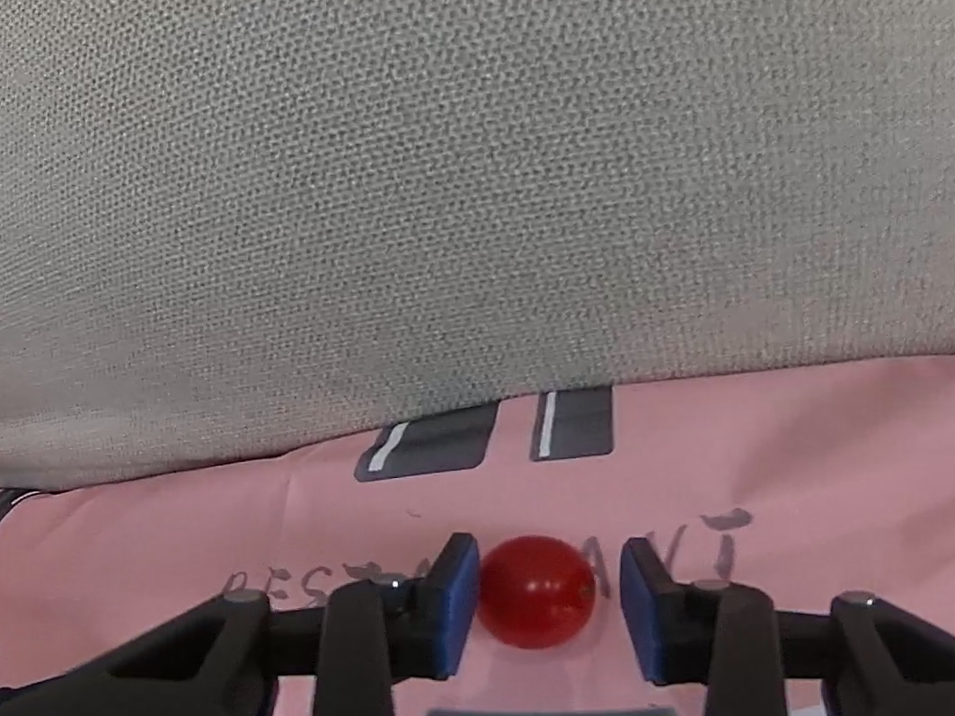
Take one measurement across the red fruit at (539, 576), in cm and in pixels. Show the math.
Physical size ≈ 2.9 cm
Edge pixels: (533, 650), (543, 535)
Apparent size = sqrt((543 - 533)^2 + (650 - 535)^2) = 115 px
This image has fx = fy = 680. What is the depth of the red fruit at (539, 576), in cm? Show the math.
Depth = focal length * physical size / apparent size = 680 * 2.9 / 115 = 17.1 cm
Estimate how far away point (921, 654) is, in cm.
7.3
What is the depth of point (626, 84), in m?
0.149
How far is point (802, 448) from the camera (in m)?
0.184
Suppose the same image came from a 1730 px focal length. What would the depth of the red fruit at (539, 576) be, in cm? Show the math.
Depth = focal length * physical size / apparent size = 1730 * 2.9 / 115 = 43.6 cm
